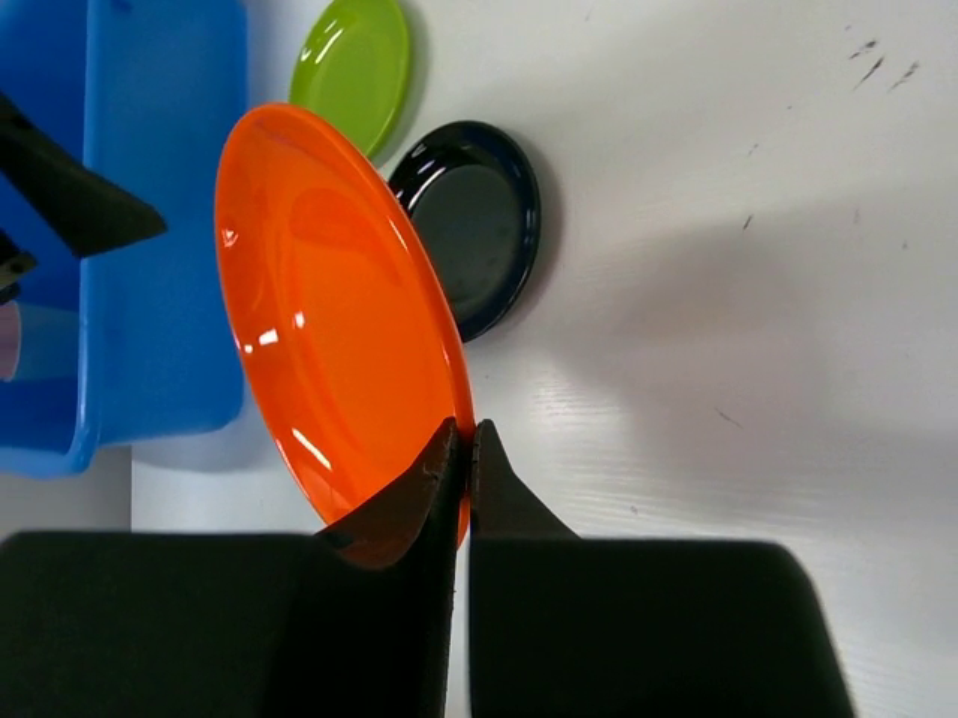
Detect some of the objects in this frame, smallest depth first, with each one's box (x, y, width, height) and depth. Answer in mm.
- black plate: [389, 121, 151, 220]; 396 mm
- green plate: [289, 0, 121, 157]; 479 mm
- blue plastic bin: [0, 0, 247, 477]; 498 mm
- cup: [0, 302, 79, 79]; 614 mm

